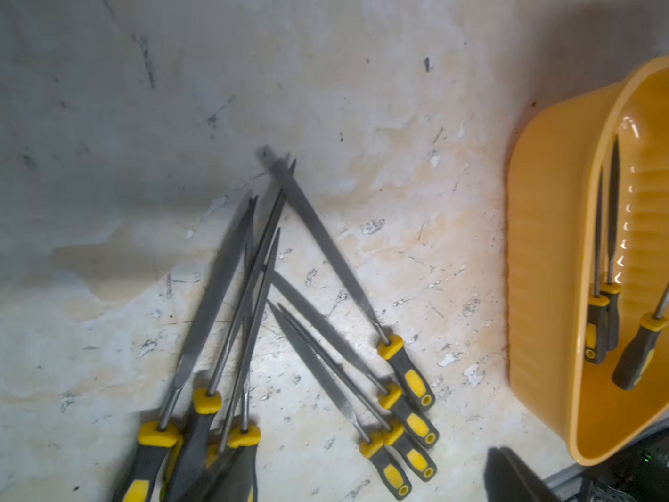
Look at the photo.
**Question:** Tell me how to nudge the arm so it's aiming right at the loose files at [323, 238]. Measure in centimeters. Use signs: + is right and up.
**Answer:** -2.8, 3.2

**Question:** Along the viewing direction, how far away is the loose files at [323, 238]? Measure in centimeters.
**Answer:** 16.9

